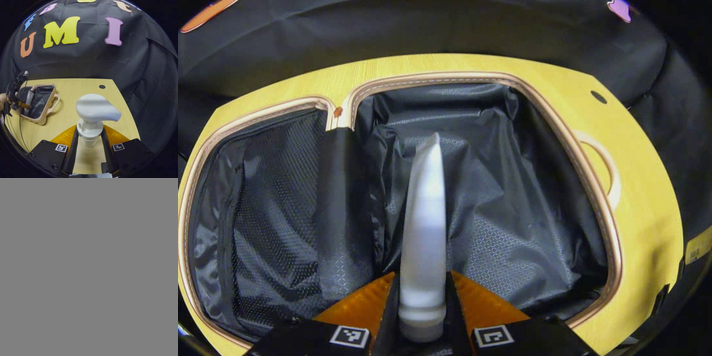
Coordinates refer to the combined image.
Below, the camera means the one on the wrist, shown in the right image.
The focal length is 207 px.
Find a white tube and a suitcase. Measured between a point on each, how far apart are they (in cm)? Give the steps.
White tube: at (424, 225), depth ≈ 14.0 cm
Suitcase: at (596, 213), depth ≈ 14.0 cm
Gap in the image plane ≈ 15.4 cm
Depth gap = 14.0 − 14.0 = 0.0 cm
Distance = √(gap in the image plane² + depth gap²) = √(15.4² + 0.0²) = 15.4 cm
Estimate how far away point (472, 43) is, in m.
0.331
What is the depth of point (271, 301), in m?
0.121
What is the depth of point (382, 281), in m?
0.123
